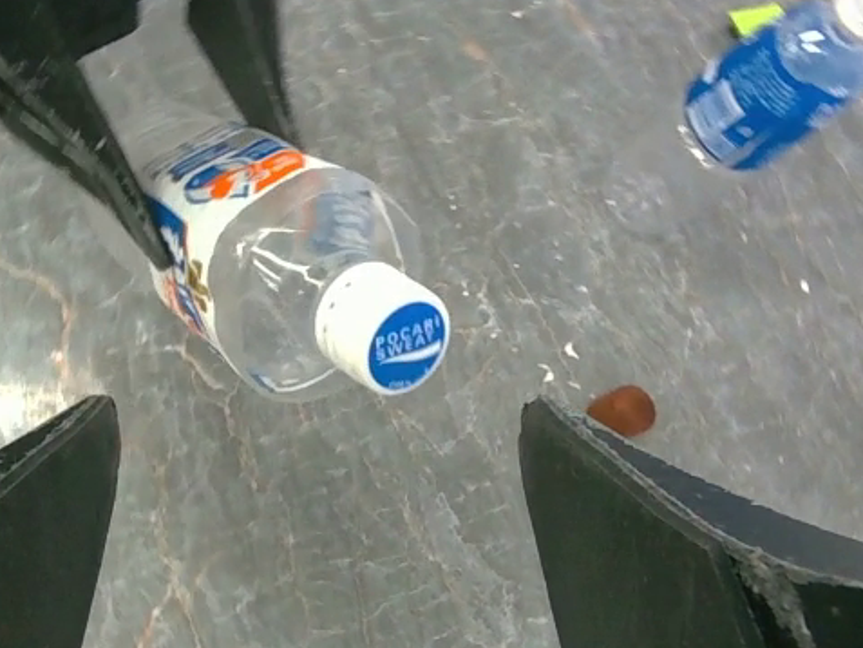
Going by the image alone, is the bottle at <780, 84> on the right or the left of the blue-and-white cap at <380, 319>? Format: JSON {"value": "right"}
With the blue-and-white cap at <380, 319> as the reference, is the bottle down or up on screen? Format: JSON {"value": "up"}
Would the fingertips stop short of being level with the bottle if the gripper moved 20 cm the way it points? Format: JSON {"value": true}
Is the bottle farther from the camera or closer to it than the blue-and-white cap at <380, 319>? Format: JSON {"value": "farther"}
